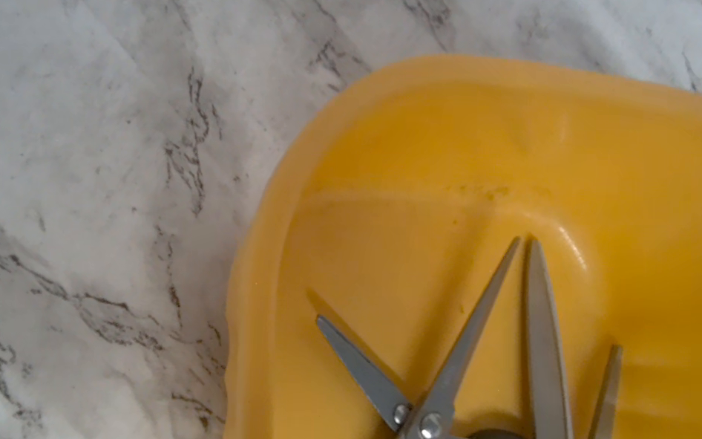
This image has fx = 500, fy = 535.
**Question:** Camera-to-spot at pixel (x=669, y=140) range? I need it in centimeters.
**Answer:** Looks like 16.1 cm.

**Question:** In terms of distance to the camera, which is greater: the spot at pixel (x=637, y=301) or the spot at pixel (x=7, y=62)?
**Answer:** the spot at pixel (x=637, y=301)

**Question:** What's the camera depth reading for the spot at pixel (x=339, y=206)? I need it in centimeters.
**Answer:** The depth is 16.3 cm.

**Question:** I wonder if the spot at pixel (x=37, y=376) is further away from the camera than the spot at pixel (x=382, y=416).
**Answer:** no

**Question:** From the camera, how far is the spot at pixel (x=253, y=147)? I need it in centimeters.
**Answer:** Estimated at 15.9 cm.

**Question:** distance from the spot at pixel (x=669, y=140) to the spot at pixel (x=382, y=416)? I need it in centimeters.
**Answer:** My estimate is 10.8 cm.

